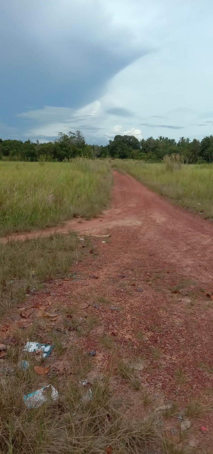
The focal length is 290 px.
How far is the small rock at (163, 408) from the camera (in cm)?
175.9
